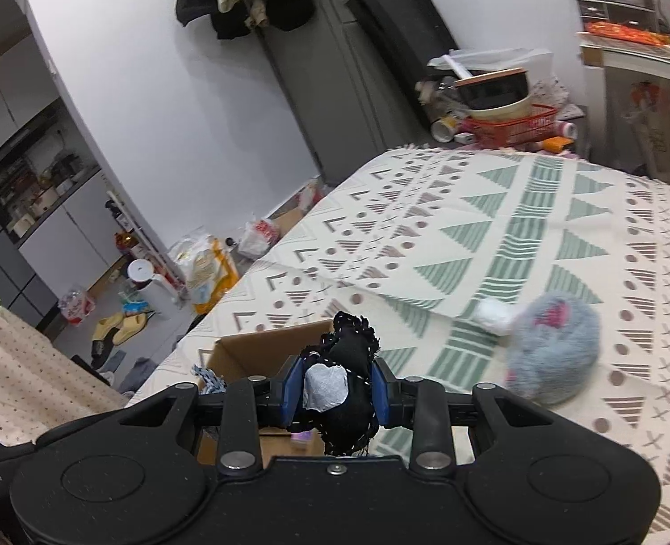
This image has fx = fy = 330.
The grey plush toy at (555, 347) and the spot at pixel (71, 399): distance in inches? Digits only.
35.1
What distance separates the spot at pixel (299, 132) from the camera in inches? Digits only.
66.0
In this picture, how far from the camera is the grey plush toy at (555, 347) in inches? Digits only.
8.7
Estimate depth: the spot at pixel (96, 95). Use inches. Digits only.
36.3
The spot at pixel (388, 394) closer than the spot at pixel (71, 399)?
Yes.
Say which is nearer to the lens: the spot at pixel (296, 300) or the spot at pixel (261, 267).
spot at pixel (296, 300)
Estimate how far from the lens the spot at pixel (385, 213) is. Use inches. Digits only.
22.5
